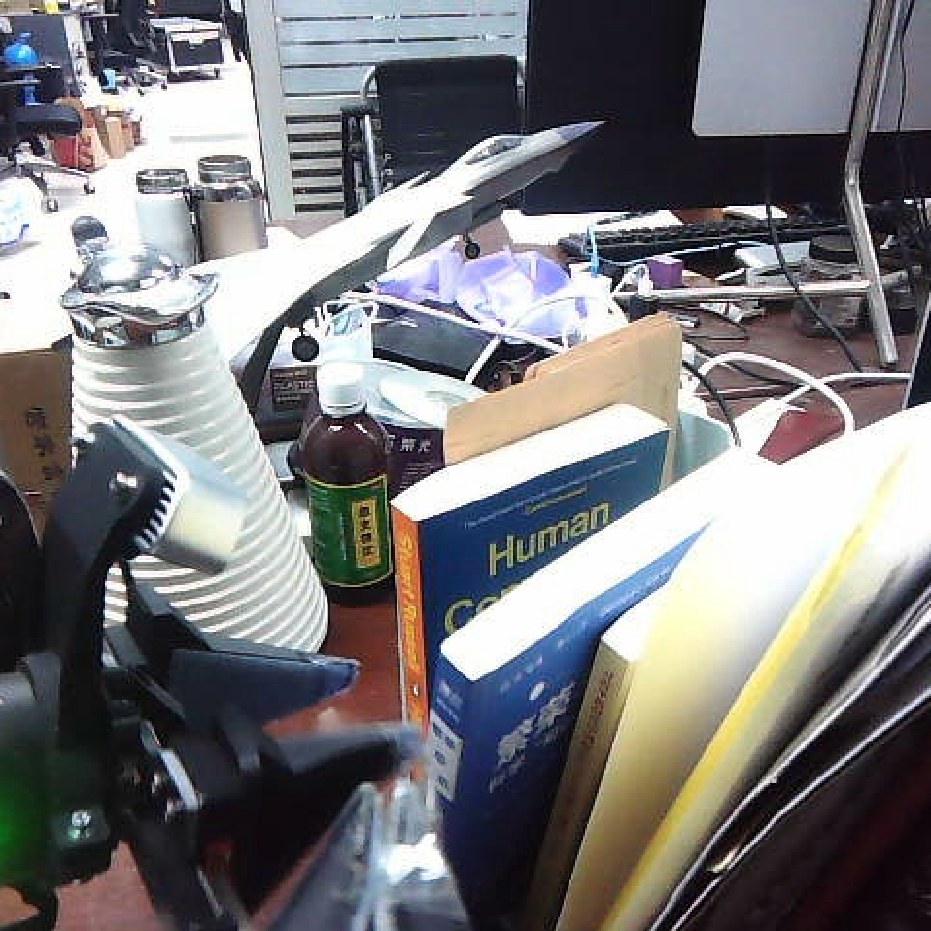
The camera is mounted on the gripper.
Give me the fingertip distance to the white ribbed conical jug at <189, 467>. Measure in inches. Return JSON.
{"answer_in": 5.7}
